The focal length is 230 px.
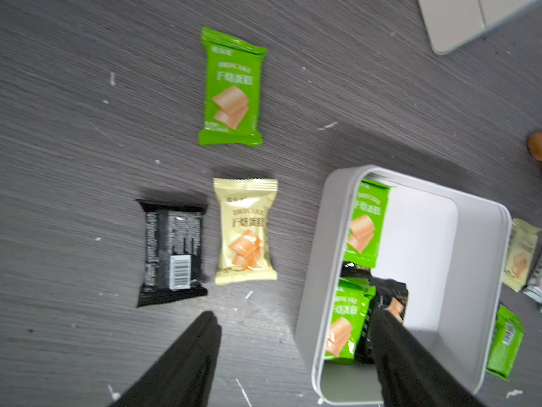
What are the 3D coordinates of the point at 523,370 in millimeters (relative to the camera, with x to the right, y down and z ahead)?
(365, 226, 306)

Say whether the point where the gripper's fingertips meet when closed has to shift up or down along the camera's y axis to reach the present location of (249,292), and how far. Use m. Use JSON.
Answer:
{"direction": "down", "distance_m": 0.031}

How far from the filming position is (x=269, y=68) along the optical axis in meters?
0.211

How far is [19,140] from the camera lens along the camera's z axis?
180 millimetres

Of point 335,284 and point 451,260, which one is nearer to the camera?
point 335,284

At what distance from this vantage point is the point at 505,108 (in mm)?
272

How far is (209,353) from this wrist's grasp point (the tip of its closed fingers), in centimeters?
3.3

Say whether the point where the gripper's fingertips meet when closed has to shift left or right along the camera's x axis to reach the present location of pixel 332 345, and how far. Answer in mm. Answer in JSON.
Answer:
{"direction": "right", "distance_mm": 48}

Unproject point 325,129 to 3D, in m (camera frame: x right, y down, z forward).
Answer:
(0.055, -0.070, 0.225)

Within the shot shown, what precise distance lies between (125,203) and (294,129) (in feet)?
0.524

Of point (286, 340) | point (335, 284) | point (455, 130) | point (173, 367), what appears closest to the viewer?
point (173, 367)

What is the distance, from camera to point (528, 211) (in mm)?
292

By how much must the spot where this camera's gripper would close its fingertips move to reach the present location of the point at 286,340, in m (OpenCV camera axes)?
(0.009, 0.080, 0.134)

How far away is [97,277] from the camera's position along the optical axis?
0.195m

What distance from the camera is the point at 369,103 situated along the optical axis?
9.16 inches

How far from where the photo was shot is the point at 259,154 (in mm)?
215

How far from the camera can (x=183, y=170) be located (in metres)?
0.204

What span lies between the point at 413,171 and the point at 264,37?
205 mm

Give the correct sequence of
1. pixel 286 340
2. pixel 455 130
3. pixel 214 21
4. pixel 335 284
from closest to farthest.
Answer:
1. pixel 335 284
2. pixel 214 21
3. pixel 286 340
4. pixel 455 130

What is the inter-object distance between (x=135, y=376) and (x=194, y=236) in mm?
124

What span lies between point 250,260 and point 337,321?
9.3 centimetres

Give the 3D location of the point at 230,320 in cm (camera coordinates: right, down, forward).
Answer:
(-3.7, 10.3, 21.9)

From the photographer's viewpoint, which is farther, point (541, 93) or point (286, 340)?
point (541, 93)

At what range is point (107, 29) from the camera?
185 mm

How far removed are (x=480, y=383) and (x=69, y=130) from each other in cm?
42.1

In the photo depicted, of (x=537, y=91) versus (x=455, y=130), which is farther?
(x=537, y=91)

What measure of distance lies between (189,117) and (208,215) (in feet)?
0.269
